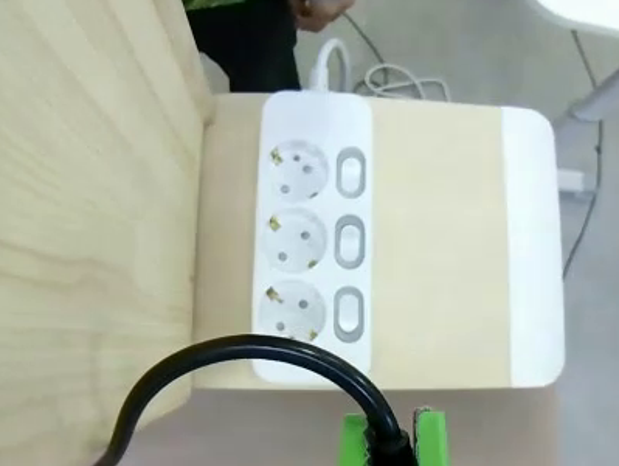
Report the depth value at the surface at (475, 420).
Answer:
39.3cm
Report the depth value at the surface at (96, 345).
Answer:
18.8cm
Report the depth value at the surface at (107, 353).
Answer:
19.7cm
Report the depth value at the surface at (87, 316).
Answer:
18.0cm
